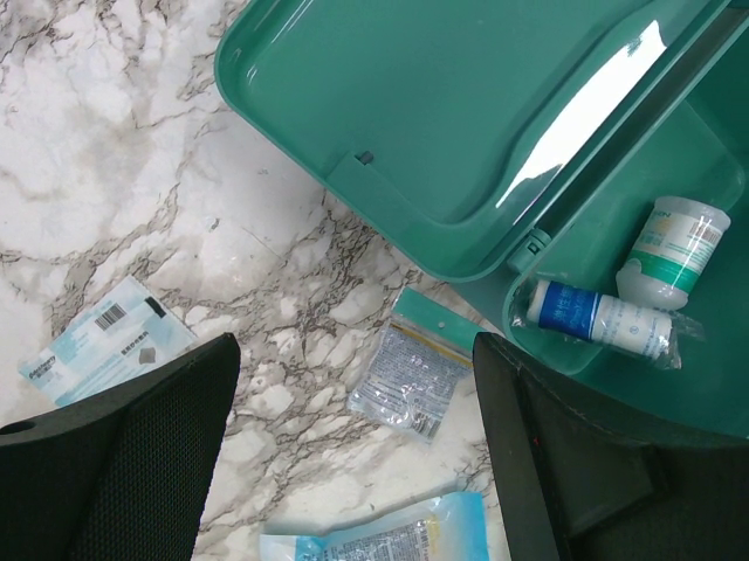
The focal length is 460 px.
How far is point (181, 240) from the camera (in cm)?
29.7
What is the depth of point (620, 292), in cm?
31.6
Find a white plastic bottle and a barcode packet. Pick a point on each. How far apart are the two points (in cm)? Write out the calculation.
White plastic bottle: at (674, 246), depth ≈ 29.2 cm
Barcode packet: at (129, 336), depth ≈ 30.3 cm
Offset across the image ≈ 36.1 cm
Depth offset = 30.3 - 29.2 = 1.1 cm
Straight-line distance = sqrt(offset across the image^2 + depth offset^2) = sqrt(36.1^2 + 1.1^2) = 36.1 cm
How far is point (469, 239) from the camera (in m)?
0.21
